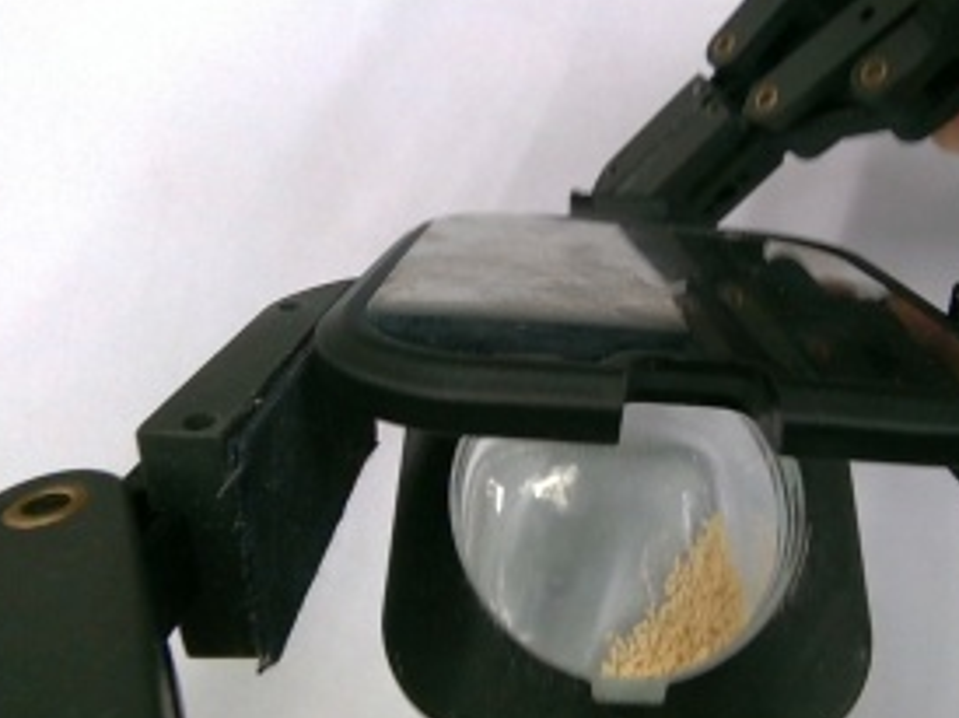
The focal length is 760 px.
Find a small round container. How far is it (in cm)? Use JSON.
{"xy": [631, 541], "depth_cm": 9.6}
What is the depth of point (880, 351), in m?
0.080
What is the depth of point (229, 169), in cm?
24.4
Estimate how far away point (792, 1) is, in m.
0.157
